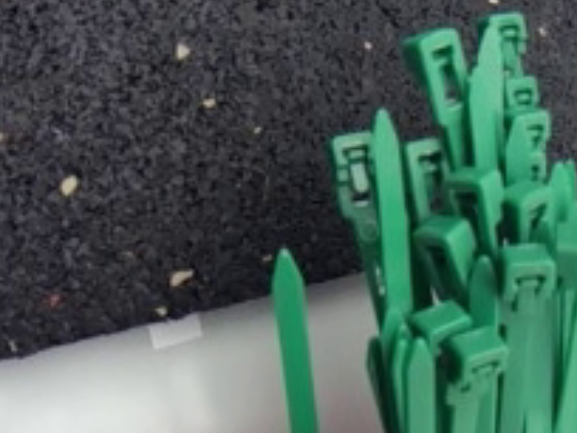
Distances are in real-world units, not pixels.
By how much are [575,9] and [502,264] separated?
0.175 metres

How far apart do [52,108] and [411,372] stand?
11.4 cm

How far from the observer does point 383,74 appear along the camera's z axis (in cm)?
19.1

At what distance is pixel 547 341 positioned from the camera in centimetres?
10.5

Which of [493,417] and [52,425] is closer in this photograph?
[493,417]

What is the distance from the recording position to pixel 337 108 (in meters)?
0.185

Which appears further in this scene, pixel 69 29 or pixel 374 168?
pixel 69 29

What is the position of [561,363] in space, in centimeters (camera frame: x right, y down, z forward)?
(5.0, 2.6, 10.9)

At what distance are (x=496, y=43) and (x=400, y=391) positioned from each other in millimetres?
60

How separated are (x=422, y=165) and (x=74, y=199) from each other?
0.310 feet

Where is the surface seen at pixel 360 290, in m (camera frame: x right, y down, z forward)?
(0.022, 0.023, 0.197)

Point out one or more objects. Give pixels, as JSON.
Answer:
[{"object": "single green cable tie", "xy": [298, 391]}]

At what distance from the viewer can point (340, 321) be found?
194mm

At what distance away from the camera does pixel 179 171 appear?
0.168 metres

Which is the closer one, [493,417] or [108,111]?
[493,417]

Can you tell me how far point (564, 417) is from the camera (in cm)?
11.1

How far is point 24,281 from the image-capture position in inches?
6.00

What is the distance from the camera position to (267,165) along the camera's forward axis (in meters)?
0.177
